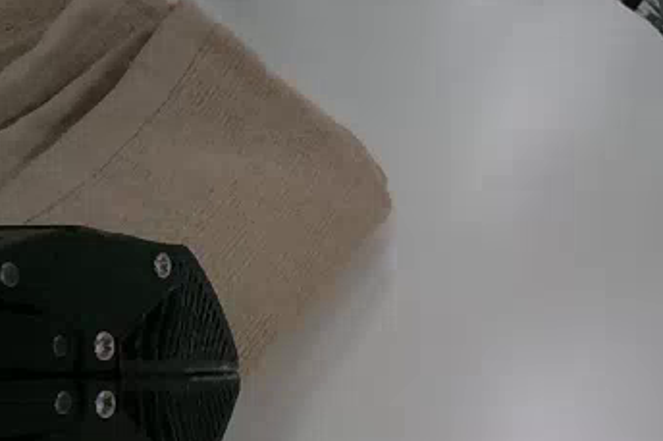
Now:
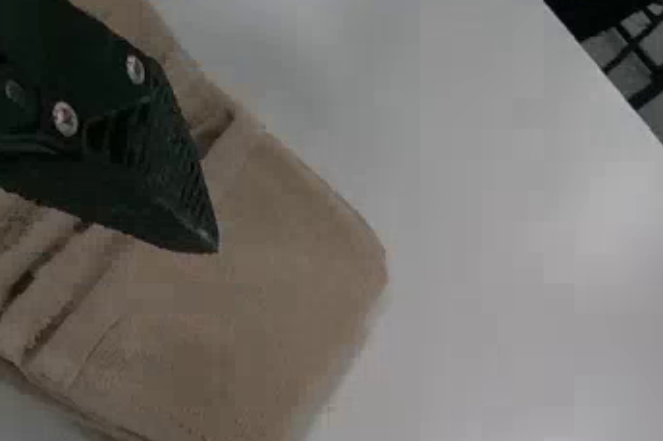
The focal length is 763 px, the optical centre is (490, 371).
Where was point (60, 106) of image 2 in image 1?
moved
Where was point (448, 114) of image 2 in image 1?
out of view
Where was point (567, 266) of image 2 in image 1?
[535, 90]
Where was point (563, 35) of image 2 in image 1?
out of view
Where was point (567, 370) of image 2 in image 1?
[578, 182]
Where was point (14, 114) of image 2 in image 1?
on the gripper
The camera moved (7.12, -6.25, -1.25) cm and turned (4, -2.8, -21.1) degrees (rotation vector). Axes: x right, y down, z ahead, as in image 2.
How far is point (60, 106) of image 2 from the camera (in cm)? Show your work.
Match in image 1: it moved, so can't triangulate
Depth by eye ≈ 12.3 cm
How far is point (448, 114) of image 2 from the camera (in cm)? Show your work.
Match in image 1: out of view, so can't triangulate
Depth by eye ≈ 58.2 cm
